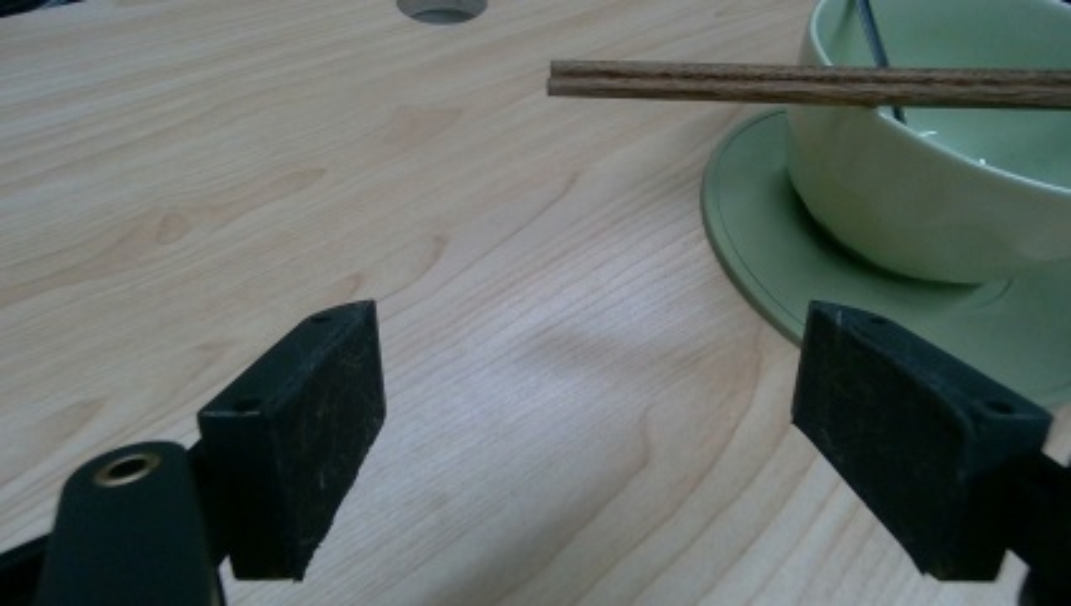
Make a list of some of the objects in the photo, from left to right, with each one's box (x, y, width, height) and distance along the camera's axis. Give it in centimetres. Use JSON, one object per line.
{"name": "brown wooden chopstick", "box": [548, 61, 523, 48], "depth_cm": 15.6}
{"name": "green saucer", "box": [702, 111, 369, 296], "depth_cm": 20.9}
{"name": "green bowl", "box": [786, 0, 285, 283], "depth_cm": 14.8}

